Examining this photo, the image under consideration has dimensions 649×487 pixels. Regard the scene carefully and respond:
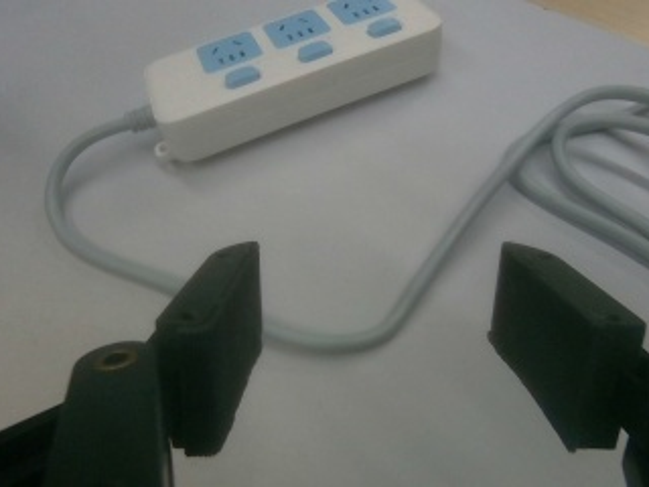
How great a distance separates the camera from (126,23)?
34.5 cm

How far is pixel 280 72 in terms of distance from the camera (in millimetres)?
234

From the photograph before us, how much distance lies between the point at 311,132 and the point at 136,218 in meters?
0.108

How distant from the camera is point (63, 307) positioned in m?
0.220

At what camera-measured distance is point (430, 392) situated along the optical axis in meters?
0.177

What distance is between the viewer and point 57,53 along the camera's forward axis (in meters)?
0.334

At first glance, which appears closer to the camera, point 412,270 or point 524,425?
point 524,425

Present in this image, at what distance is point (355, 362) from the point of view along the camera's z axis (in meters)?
0.187

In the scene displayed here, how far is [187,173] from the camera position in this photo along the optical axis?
255 millimetres

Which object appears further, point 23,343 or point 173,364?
point 23,343

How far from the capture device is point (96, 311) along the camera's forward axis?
0.216 meters

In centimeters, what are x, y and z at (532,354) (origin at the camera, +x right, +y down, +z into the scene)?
(4.0, 2.1, 8.4)

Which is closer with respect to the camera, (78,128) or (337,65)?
(337,65)

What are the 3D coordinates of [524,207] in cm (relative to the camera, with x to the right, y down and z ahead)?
(9.9, -1.8, 21.5)

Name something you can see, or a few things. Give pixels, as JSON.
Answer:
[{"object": "grey cable", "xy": [418, 295]}]

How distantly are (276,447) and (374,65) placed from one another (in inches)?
7.71

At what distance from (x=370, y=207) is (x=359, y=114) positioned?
6.9 centimetres

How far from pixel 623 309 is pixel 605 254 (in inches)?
5.90
